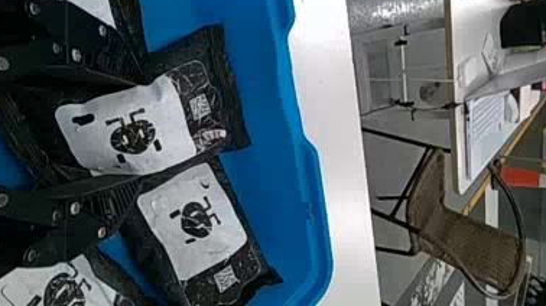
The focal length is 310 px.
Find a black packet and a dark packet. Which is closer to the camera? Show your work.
Black packet: pixel (185, 230), depth: about 20.5 cm
Dark packet: pixel (88, 280), depth: about 17.7 cm
Compare the depths: 17.7 < 20.5
Closer to the camera: dark packet
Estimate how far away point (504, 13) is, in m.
1.051
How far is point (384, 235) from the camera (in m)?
2.155
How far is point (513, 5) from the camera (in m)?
1.074
